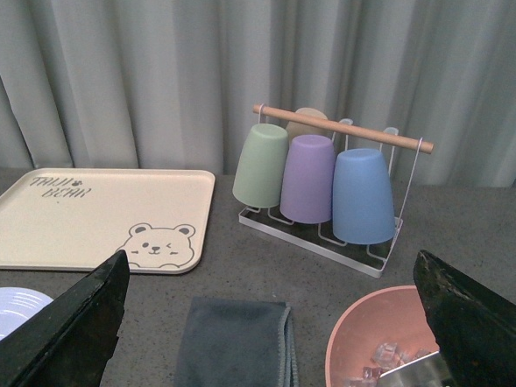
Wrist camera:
<question>lateral delta fingertips to the pink bowl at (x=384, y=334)
A rough figure will do. Answer in a sentence.</question>
<answer>The TCP must translate sideways to align with the pink bowl, by 13 cm to the right.</answer>
<question>Is the gap between the fingertips and the grey cloth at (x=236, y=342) smaller than 15 cm? Return a boolean.</question>
<answer>False</answer>
<question>What distance along the pointing axis separates the jaws from the pink bowl? A rough figure will do. Answer in a sentence.</question>
<answer>In the gripper's forward direction, the gap from the tips to the pink bowl measures 14 cm.</answer>
<question>To point directly at the pink bowl, which way does the arm need to shift in the wrist camera view, upward or downward? Answer in a sentence.</question>
<answer>In this camera frame, the fingers aim at the pink bowl once they move down.</answer>
